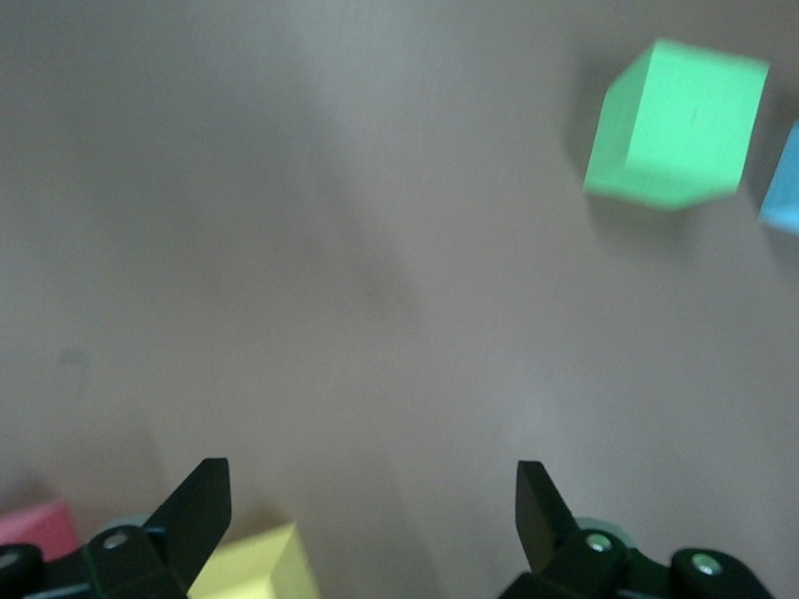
Sweeping sideways from the photo's centre, which direction gets you to the edge without ever passing the yellow block @ column 262, row 567, left or right?
Right.
Imagine arms parked at each side of the frame. Which arm, right or left, would need to stretch less to reach the yellow block @ column 262, row 567?
Left.
Which side edge of the image, right or left, would the green block @ column 678, row 115 reach if pushed sideways along the longest route out?
Left.
